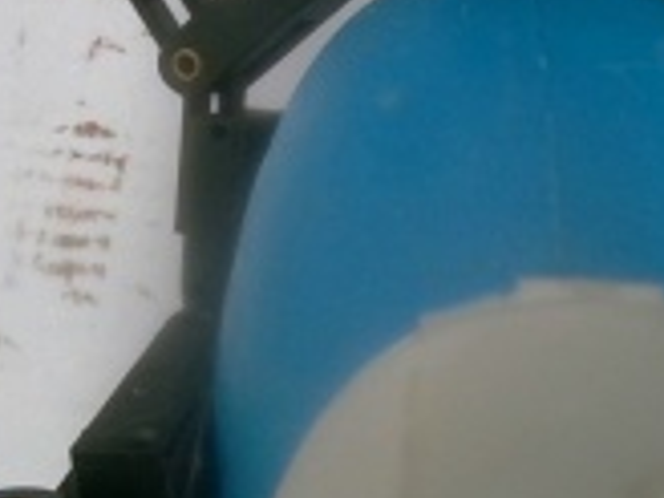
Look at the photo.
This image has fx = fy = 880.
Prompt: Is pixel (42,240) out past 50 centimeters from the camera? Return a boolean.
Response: false

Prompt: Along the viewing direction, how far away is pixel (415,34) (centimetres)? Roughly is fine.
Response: approx. 8 centimeters

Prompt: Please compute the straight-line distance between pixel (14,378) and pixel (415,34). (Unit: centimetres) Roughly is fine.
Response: approx. 32 centimeters

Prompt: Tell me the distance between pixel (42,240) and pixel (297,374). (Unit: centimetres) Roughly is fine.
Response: approx. 31 centimeters

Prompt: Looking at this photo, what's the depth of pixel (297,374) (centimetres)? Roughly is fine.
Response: approx. 7 centimeters

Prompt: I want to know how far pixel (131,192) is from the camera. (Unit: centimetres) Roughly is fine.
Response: approx. 36 centimeters

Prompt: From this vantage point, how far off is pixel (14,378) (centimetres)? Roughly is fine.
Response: approx. 37 centimeters

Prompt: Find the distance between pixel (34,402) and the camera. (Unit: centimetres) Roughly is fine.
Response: approx. 36 centimeters

